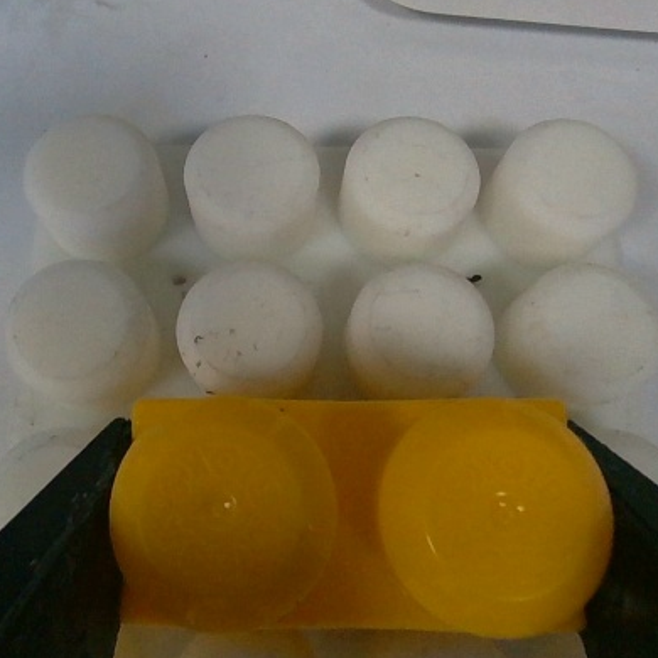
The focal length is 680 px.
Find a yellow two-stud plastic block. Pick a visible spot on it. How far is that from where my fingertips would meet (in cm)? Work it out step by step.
Where the fingertips would meet: at (342, 447), depth ≈ 10.2 cm
Yellow two-stud plastic block: at (267, 513), depth ≈ 7.6 cm
Ahead = object depth − fingertip depth = 7.6 − 10.2 = -2.6 cm
Right of the fingertips ≈ -1.1 cm
Down from the fingertips ≈ 0.3 cm
Straight-line distance = √(ahead² + right² + down²) = √((-2.6)² + (-1.1)² + 0.3²) = 2.8 cm
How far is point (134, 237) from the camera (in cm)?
13.8
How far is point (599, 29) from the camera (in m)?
0.18
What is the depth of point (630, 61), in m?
0.17
